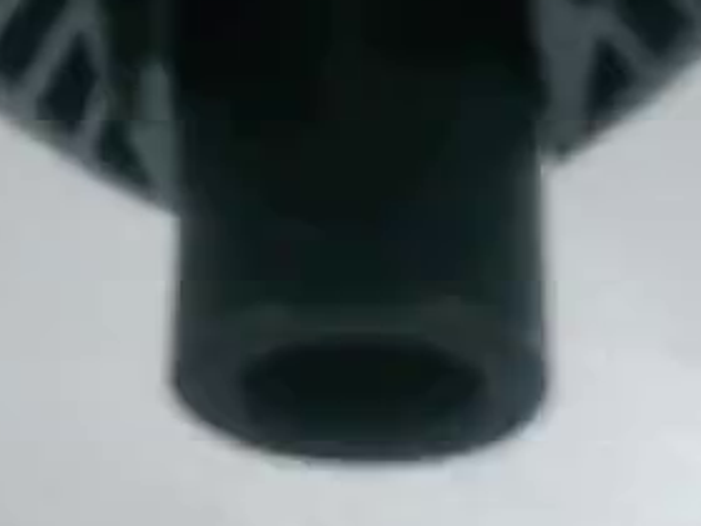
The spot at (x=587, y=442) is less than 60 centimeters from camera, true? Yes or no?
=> Yes
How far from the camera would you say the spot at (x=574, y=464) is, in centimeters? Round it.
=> Looks like 26 centimeters.
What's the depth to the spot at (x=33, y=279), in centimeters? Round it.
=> It's about 25 centimeters away.
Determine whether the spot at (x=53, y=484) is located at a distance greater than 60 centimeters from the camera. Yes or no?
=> No
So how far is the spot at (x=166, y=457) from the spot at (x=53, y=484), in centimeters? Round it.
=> About 3 centimeters.
